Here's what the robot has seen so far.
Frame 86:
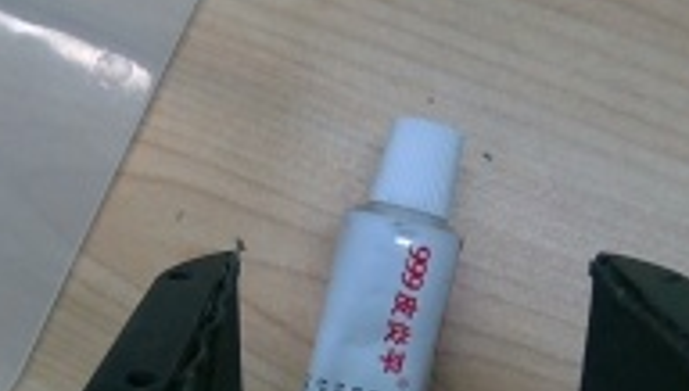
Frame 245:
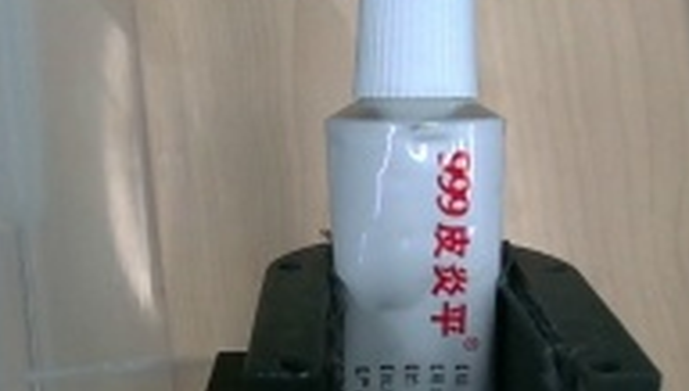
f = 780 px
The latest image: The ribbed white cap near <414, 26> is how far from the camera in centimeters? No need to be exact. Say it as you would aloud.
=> Ten centimetres.
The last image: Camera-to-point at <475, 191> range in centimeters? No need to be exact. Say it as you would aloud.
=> Nine centimetres.
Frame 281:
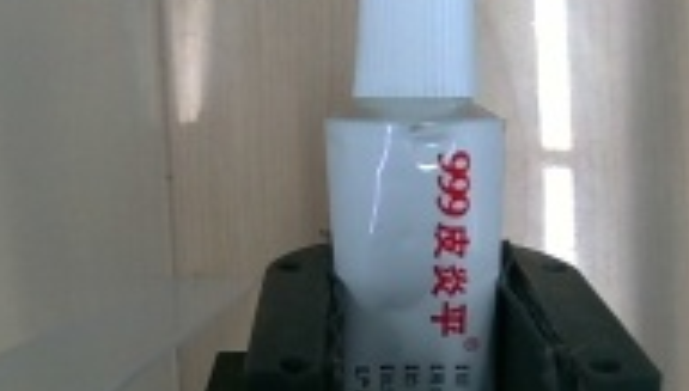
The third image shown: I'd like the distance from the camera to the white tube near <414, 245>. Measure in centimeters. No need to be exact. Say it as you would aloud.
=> Nine centimetres.
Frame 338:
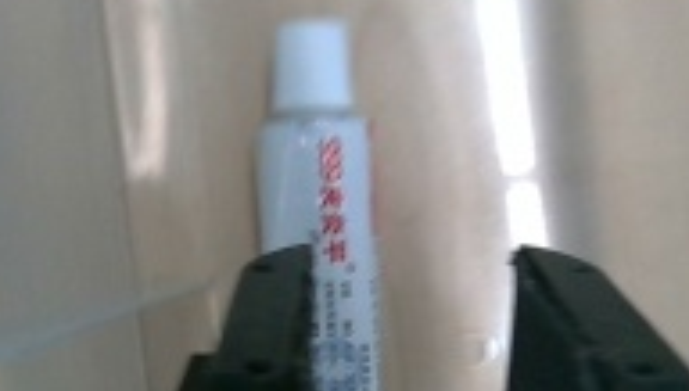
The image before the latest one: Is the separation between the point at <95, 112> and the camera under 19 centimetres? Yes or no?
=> Yes.
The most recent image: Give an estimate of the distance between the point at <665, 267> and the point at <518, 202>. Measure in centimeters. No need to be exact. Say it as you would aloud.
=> Three centimetres.
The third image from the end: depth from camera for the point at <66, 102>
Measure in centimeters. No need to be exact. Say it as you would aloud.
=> Twenty-three centimetres.
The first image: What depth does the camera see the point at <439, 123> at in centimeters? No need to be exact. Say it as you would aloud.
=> Fifteen centimetres.
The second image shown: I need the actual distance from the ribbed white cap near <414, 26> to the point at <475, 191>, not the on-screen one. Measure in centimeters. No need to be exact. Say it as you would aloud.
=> Two centimetres.
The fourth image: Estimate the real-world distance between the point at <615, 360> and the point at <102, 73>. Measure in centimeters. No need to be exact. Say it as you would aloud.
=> Twelve centimetres.
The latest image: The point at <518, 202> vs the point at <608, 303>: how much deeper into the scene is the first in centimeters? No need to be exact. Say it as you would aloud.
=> Seven centimetres.
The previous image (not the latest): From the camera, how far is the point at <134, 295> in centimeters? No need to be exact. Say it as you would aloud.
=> Fifteen centimetres.
